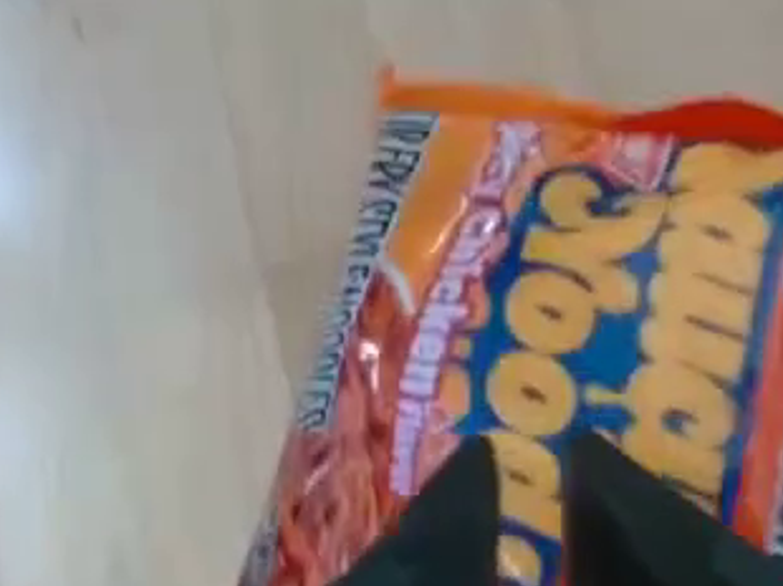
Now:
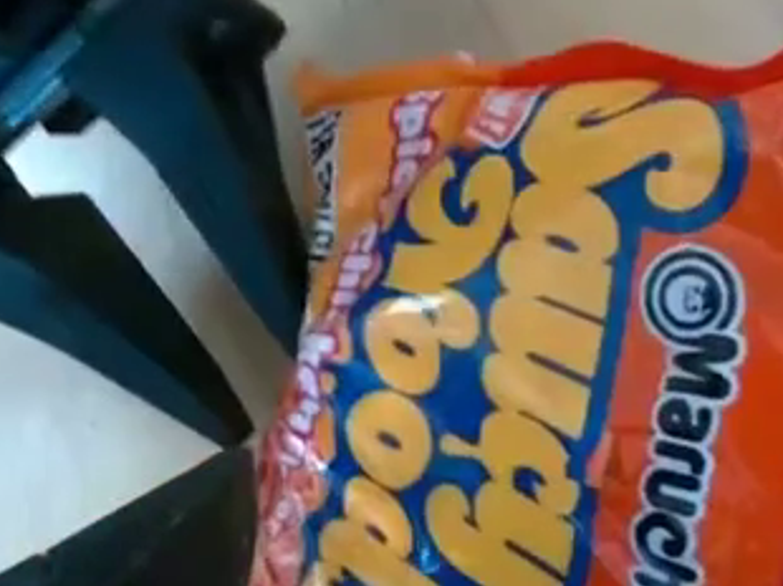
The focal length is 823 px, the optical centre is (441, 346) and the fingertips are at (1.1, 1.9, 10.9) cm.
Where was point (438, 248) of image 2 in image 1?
[582, 234]
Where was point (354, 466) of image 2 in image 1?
[494, 421]
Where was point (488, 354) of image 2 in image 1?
[646, 318]
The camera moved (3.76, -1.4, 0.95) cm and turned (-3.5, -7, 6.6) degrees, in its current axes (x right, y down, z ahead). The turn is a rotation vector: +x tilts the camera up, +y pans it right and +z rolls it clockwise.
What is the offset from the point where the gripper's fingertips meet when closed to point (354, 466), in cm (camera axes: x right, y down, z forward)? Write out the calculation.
Same point in image 1: (494, 421)
Lens distortion: small
Corrected for the turn = (494, 421) rotated by (3.5, 7, -6.6) degrees = (601, 359)
Disparity in x = 601 - 354 = 247 px
Pixels from centre = 601 - 441 = 160 px
Depth = (focal length * move right - pixels from centre * move ahead) / disparity = (823 * 3.76 - 160 * 0.95) / 247 = (3094.48 - 152) / 247 = 2942.48 / 247 = 11.9 cm
Right of the camera = (x - centre x) * depth / focal length = (354 - 441) * 11.9 / 823 = -1.3 cm
Down from the camera = (y - centre y) * depth / focal length = (466 - 346) * 11.9 / 823 = 1.7 cm
Offset = (right, down, depth) - fingertips = (-1.3, 1.7, 11.9) - (1.1, 1.9, 10.9) = (-2.4, -0.2, 1.0) cm
Between the fingers? maybe
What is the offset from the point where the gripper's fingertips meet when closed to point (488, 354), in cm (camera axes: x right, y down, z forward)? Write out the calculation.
Same point in image 1: (646, 318)
Lens distortion: small
Corrected for the turn = (646, 318) rotated by (3.5, 7, -6.6) degrees = (750, 235)
Disparity in x = 750 - 488 = 262 px
Pixels from centre = 750 - 441 = 309 px
Depth = (focal length * move right - pixels from centre * move ahead) / disparity = (823 * 3.76 - 309 * 0.95) / 262 = (3094.48 - 293.55) / 262 = 2800.93 / 262 = 10.7 cm
Right of the camera = (x - centre x) * depth / focal length = (488 - 441) * 10.7 / 823 = 0.6 cm
Down from the camera = (y - centre y) * depth / focal length = (354 - 346) * 10.7 / 823 = 0.1 cm
Offset = (right, down, depth) - fingertips = (0.6, 0.1, 10.7) - (1.1, 1.9, 10.9) = (-0.5, -1.8, -0.2) cm
Between the fingers? maybe
